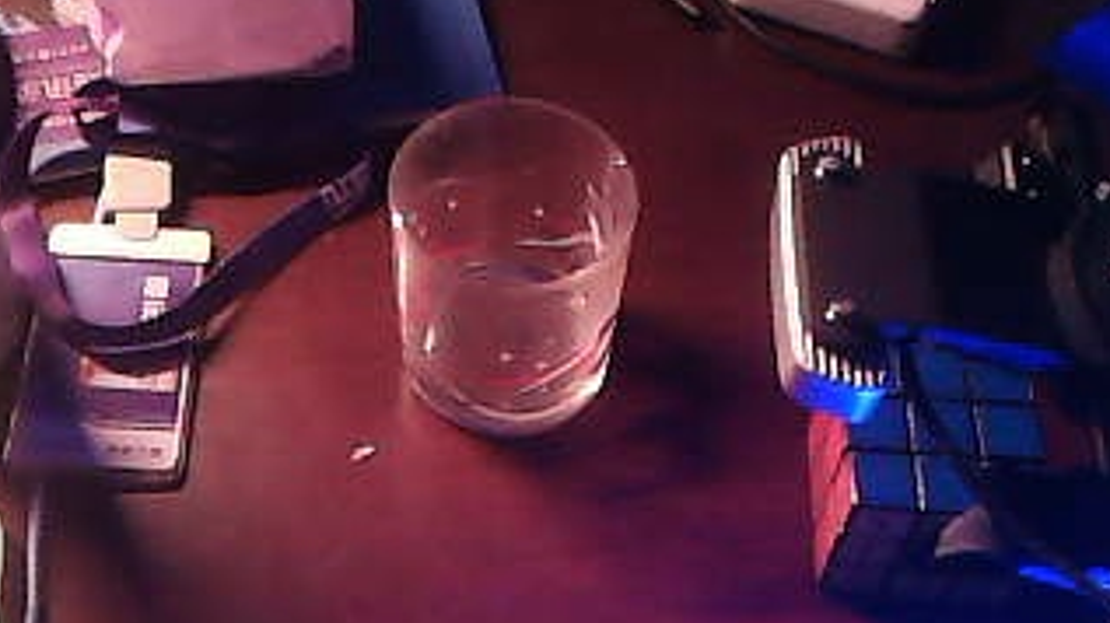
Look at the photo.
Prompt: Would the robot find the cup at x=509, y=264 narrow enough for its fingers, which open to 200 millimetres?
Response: yes

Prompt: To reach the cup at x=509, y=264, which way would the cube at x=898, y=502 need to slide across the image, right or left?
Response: left

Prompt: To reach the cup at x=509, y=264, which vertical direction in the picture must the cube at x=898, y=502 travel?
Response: up

